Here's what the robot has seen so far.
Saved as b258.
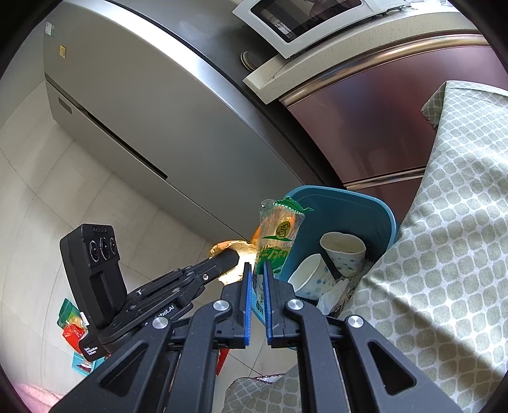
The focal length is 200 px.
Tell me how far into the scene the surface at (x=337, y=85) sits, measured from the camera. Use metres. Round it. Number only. 0.30
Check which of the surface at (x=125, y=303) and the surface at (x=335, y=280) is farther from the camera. surface at (x=335, y=280)
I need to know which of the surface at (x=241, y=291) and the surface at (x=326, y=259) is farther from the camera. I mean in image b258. surface at (x=326, y=259)
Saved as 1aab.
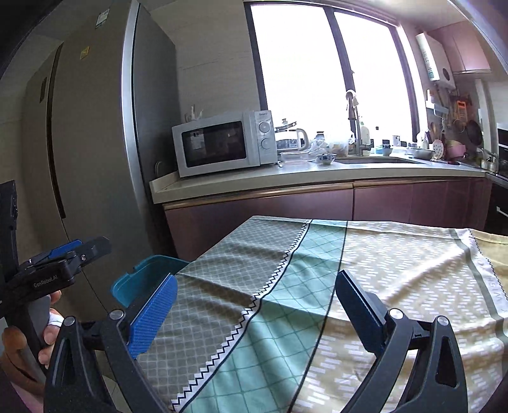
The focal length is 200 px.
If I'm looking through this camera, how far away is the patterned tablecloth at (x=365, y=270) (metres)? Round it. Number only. 0.26
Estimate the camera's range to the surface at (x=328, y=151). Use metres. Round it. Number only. 1.08
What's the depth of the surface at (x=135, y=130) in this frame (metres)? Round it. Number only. 0.55
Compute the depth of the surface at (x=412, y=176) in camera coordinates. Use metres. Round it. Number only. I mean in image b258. 0.39
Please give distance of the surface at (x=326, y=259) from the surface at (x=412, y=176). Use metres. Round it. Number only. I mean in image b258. 0.35
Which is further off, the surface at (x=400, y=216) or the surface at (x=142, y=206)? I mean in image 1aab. surface at (x=400, y=216)
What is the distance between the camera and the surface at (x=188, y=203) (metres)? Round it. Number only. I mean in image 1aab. 0.67
